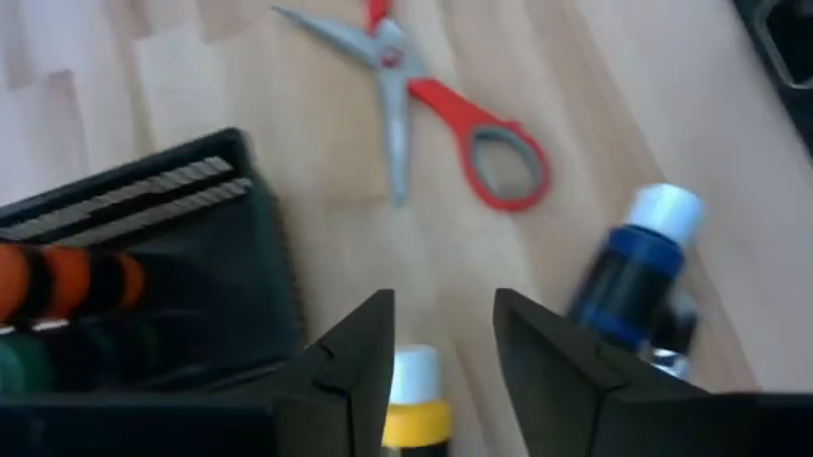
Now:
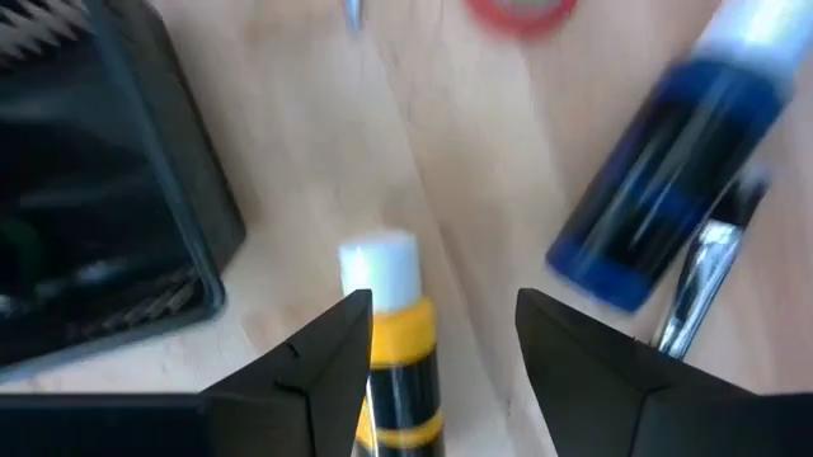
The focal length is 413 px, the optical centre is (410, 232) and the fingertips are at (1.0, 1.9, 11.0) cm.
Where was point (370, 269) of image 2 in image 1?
[403, 371]
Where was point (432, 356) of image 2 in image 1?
[446, 446]
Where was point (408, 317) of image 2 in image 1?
[430, 410]
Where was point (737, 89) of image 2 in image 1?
[652, 247]
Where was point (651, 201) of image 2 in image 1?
[605, 324]
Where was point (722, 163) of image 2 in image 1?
[650, 297]
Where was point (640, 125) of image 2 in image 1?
[595, 269]
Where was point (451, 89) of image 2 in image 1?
[463, 243]
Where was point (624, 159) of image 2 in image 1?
[584, 293]
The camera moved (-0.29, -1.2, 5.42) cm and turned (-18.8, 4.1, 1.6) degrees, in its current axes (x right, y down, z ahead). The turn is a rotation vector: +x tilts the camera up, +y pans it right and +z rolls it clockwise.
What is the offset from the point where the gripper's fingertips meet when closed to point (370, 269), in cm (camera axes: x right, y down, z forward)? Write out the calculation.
In image 1: (403, 371)
Lens distortion: small
With the camera's turn undone = (403, 371) rotated by (18.8, -4.1, -1.6) degrees = (376, 231)
Parallax in y = 231 - 269 = -38 px
Pixels from centre = 231 - 232 = -1 px
Depth = (focal length * move down - pixels from centre * move ahead) / parallax = (413 * (-1.2) - (-1) * 5.42) / (-38) = (-495.6 - (-5.42)) / (-38) = -490.18 / (-38) = 12.9 cm
Right of the camera = (x - centre x) * depth / focal length = (370 - 410) * 12.9 / 413 = -1.2 cm
Down from the camera = (y - centre y) * depth / focal length = (269 - 232) * 12.9 / 413 = 1.2 cm
From the fingertips = (right, down, depth) - fingertips = (-1.2, 1.2, 12.9) - (1.0, 1.9, 11.0) = (-2.2, -0.7, 1.9) cm
Between the fingers? no
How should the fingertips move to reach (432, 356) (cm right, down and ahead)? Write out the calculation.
In image 1: (446, 446)
Lens distortion: small
With the camera's turn undone = (446, 446) rotated by (18.8, -4.1, -1.6) degrees = (418, 293)
Parallax in y = 293 - 356 = -63 px
Pixels from centre = 293 - 232 = 61 px
Depth = (focal length * move down - pixels from centre * move ahead) / parallax = (413 * (-1.2) - 61 * 5.42) / (-63) = (-495.6 - 330.62) / (-63) = -826.22 / (-63) = 13.1 cm
Right of the camera = (x - centre x) * depth / focal length = (432 - 410) * 13.1 / 413 = 0.7 cm
Down from the camera = (y - centre y) * depth / focal length = (356 - 232) * 13.1 / 413 = 3.9 cm
From the fingertips = (right, down, depth) - fingertips = (0.7, 3.9, 13.1) - (1.0, 1.9, 11.0) = (-0.3, 2.0, 2.1) cm
Between the fingers? no
